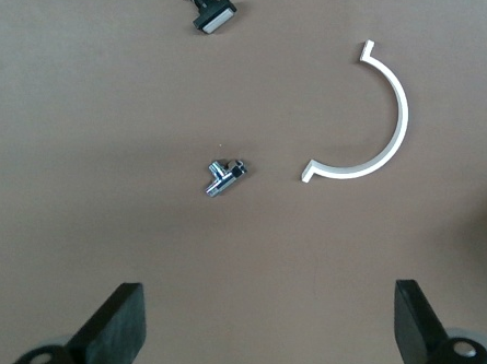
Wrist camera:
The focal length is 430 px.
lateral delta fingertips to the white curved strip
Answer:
right: 31mm
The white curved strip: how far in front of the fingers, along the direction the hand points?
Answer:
373mm
